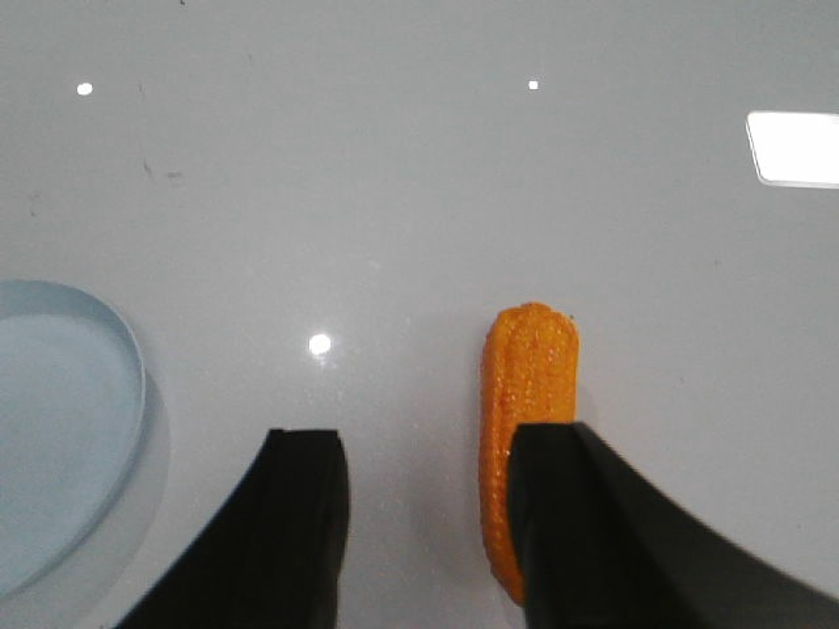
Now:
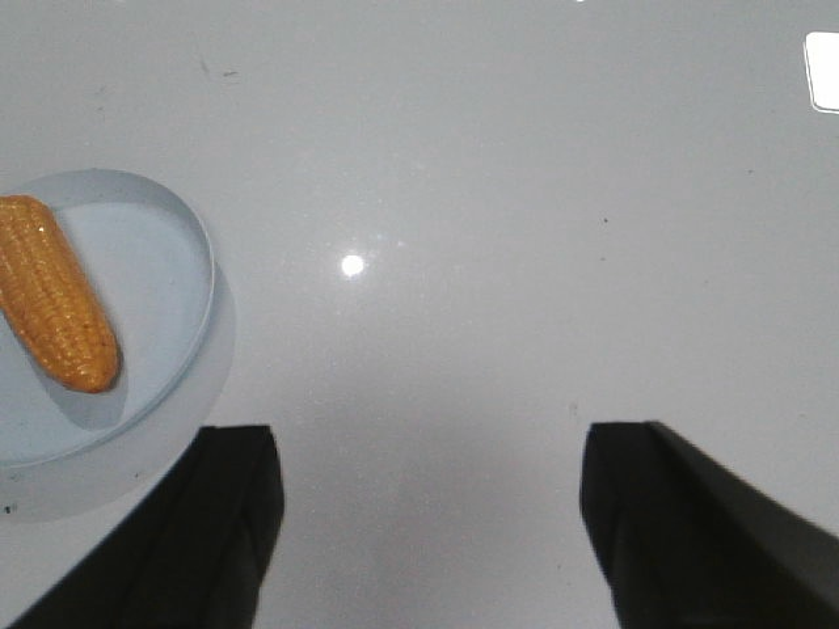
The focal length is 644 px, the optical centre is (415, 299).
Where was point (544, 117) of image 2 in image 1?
[497, 207]
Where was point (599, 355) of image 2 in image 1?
hidden
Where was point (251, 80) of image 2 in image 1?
[194, 179]
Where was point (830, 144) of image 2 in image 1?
[787, 225]
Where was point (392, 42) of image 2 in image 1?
[340, 137]
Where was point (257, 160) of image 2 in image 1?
[199, 262]
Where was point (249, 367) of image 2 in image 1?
[184, 494]
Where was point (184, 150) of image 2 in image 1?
[120, 254]
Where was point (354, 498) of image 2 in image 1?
out of view
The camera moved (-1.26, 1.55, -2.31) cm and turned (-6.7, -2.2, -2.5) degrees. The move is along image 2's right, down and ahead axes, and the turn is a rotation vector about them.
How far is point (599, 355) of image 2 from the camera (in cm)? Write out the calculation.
In image 1: hidden, so can't triangulate
Depth by eye ≈ 34.2 cm
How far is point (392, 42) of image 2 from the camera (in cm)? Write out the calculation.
In image 1: (340, 137)
Lens distortion: small
Without the rotation = (340, 137) rotated by (6.7, 2.2, 2.5) degrees = (372, 52)
Disparity in x = 372 - 392 = -20 px
Pixels from centre = 372 - 415 = -43 px
Depth = (focal length * move right - pixels from centre * move ahead) / disparity = (644 * (-1.26) - (-43) * (-2.31)) / (-20) = (-811.44 - 99.33) / (-20) = -910.77 / (-20) = 45.5 cm
